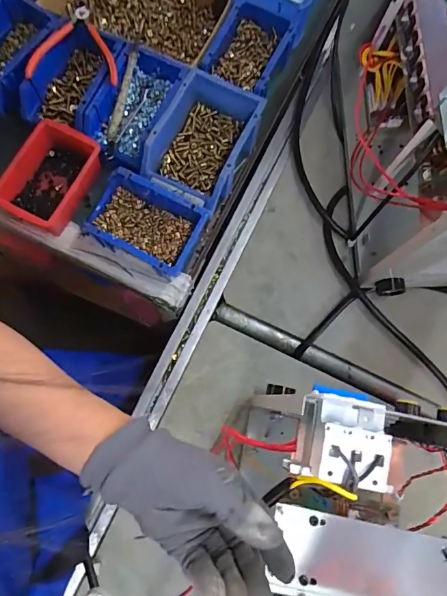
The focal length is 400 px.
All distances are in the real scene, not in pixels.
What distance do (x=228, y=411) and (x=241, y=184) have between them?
0.354m

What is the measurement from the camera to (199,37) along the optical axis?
0.656 m

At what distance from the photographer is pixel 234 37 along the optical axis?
24.75 inches

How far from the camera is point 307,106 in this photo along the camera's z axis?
695 mm

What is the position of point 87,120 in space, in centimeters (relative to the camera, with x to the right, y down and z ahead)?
(-19.4, -25.0, 57.2)

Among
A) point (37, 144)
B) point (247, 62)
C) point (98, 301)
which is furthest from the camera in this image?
point (98, 301)

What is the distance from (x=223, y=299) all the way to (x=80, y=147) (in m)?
0.300

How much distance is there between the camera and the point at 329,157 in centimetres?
66.2

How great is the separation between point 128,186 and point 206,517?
44.5 centimetres

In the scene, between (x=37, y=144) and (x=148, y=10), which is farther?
(x=148, y=10)

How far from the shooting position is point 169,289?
58.4cm

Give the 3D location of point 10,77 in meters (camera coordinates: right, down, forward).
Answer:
(-0.300, -0.308, 0.567)

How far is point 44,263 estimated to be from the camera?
94.7 centimetres

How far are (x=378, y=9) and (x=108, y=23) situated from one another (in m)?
0.426

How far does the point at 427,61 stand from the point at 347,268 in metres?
0.277

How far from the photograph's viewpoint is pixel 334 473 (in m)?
0.303

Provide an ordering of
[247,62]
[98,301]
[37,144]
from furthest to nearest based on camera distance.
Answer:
[98,301] → [247,62] → [37,144]

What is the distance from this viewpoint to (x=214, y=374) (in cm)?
58.6

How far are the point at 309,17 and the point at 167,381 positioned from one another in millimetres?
627

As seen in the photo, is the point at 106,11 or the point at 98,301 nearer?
the point at 106,11

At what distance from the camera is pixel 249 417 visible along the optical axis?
1.825ft

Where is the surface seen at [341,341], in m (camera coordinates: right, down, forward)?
(0.179, 0.068, 0.614)

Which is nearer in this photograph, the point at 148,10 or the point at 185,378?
the point at 185,378
